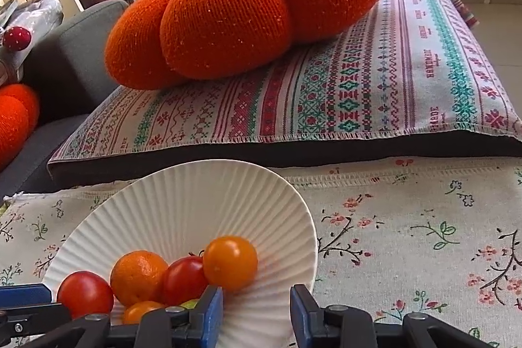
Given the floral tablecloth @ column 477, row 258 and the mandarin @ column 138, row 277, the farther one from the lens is the mandarin.
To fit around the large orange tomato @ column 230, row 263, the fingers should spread 3 centimetres.
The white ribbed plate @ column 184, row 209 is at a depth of 28 centimetres.
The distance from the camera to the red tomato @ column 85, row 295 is 21 centimetres.
